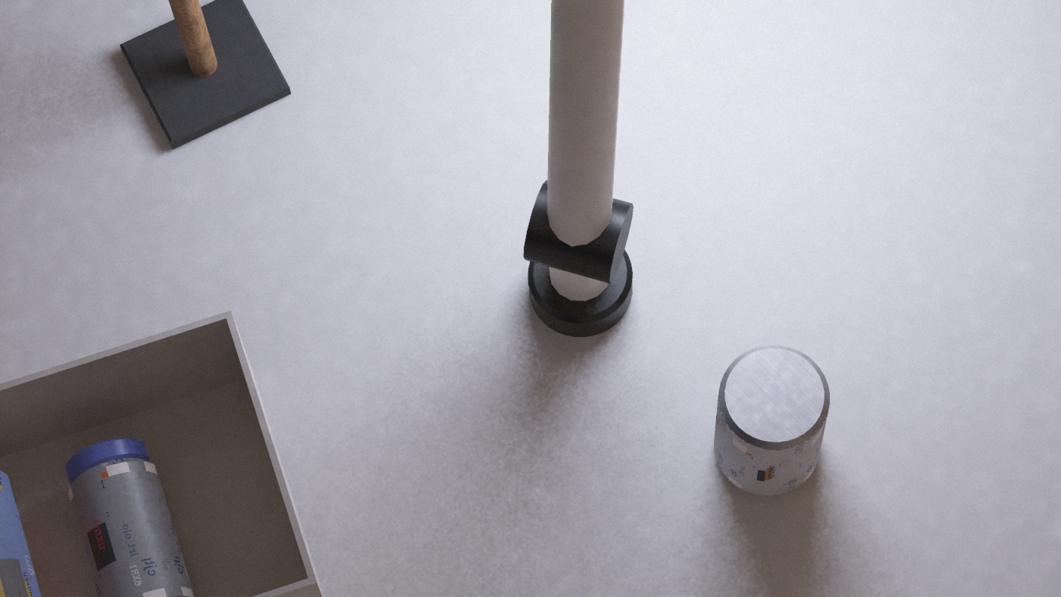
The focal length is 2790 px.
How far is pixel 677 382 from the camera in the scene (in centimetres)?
197.3

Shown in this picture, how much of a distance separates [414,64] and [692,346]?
11.91 inches

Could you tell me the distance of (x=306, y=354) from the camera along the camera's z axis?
1989mm

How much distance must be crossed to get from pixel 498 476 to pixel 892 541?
27.7 cm

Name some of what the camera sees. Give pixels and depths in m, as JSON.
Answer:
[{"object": "can", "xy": [771, 420], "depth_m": 1.844}]

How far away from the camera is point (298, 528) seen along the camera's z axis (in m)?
1.816

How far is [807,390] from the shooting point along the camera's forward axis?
185.1 centimetres

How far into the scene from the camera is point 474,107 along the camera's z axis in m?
2.056

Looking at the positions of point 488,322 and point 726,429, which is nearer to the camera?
point 726,429

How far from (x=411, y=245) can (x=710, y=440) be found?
26.0 centimetres

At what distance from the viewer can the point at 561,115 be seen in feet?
5.691

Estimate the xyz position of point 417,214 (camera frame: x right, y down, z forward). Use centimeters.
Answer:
(-8.2, -6.1, 202.6)

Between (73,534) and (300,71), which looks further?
(300,71)

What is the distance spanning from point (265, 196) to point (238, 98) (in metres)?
0.077

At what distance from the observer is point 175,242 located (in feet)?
6.641

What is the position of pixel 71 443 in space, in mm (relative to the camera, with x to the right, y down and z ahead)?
(-324, 102, 1967)

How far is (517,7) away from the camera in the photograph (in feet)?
6.843
